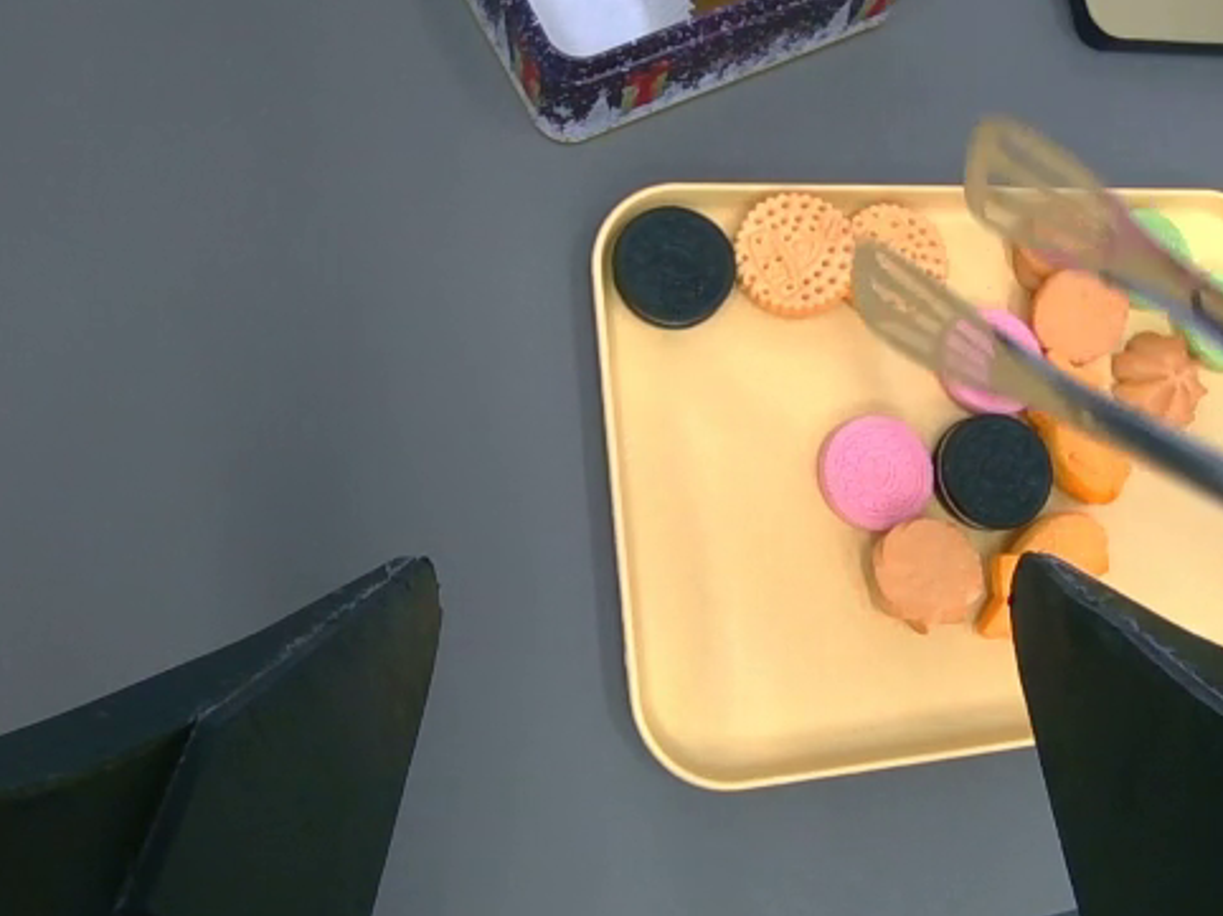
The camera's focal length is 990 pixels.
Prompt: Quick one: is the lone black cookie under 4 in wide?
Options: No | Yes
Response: Yes

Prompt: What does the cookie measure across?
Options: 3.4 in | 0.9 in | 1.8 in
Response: 1.8 in

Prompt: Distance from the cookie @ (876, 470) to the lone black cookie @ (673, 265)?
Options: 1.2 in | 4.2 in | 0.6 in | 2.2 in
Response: 4.2 in

